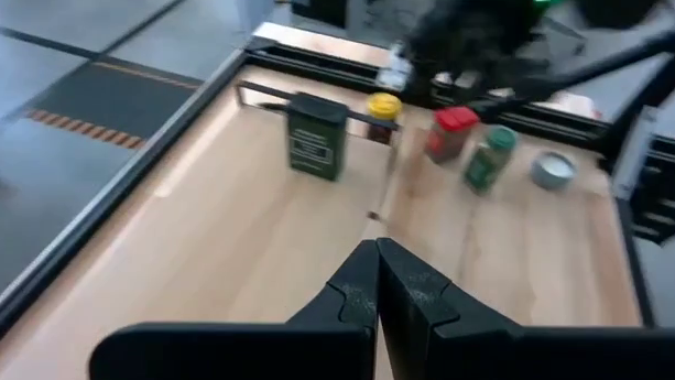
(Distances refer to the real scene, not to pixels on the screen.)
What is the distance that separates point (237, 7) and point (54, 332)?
268.5 centimetres

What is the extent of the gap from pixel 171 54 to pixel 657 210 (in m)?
2.31

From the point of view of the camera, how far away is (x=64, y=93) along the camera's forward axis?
1.83 metres

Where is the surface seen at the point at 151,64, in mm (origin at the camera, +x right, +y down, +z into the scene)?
(-1058, -714, 2026)

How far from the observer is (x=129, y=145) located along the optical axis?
162.7 cm

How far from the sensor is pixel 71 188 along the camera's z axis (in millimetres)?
1465

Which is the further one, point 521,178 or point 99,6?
point 99,6

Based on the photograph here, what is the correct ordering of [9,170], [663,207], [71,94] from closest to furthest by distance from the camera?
[663,207] < [9,170] < [71,94]

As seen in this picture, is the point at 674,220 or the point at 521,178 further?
the point at 674,220

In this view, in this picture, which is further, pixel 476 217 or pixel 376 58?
pixel 376 58

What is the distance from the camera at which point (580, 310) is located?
18.13 inches

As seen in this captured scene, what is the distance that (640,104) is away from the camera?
1.927ft

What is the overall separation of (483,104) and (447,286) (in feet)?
2.23

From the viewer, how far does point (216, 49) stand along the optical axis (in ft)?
7.12

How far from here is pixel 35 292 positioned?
0.42m

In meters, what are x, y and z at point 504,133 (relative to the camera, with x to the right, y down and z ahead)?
(0.240, -0.080, 0.507)

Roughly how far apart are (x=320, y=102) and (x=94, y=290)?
0.830 feet

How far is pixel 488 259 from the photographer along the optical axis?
1.641 feet

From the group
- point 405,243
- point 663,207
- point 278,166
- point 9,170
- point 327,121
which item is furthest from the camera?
point 9,170

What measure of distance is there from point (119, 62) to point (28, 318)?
2.03 m

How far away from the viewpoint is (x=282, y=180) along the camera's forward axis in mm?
379

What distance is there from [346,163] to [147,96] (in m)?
1.81

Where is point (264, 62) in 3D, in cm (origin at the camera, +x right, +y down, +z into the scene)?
(-15.2, -26.7, 74.7)
